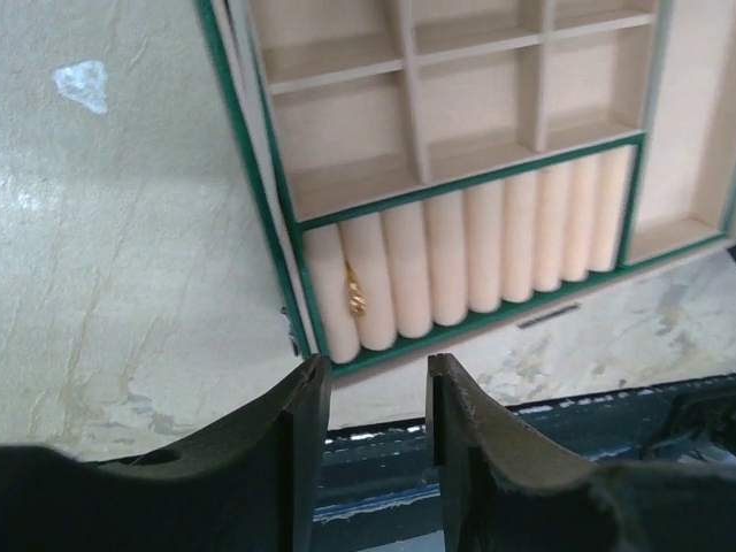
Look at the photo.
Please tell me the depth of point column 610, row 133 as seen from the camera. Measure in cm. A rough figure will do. It's roughly 19 centimetres from the lens.
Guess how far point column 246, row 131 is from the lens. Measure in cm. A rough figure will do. Point column 246, row 131 sits about 14 centimetres away.
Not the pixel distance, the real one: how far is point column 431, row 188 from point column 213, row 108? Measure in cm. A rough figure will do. It comes to 9 centimetres.
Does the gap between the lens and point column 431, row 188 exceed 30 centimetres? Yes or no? no
